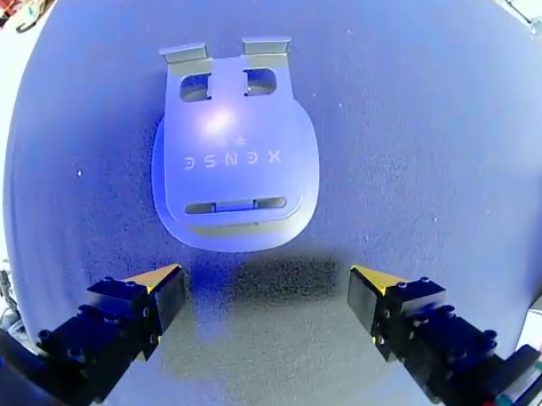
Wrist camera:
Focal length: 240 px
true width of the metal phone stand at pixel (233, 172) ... 8.3cm
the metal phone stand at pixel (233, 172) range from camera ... 9.8cm
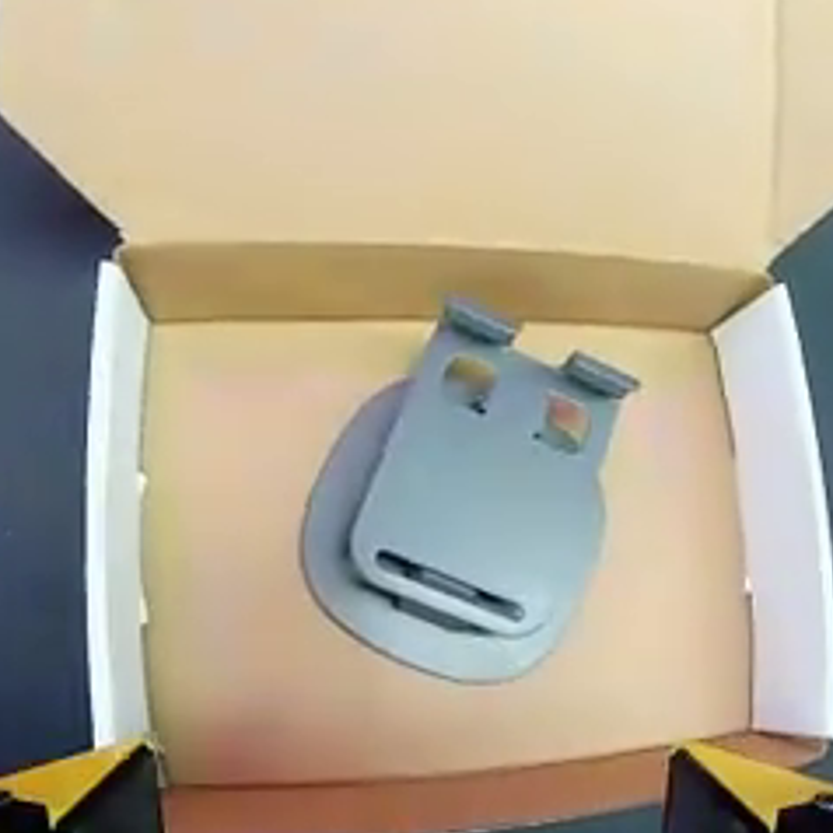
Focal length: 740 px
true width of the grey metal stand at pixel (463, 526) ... 8.0cm
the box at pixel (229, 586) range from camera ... 19.9cm
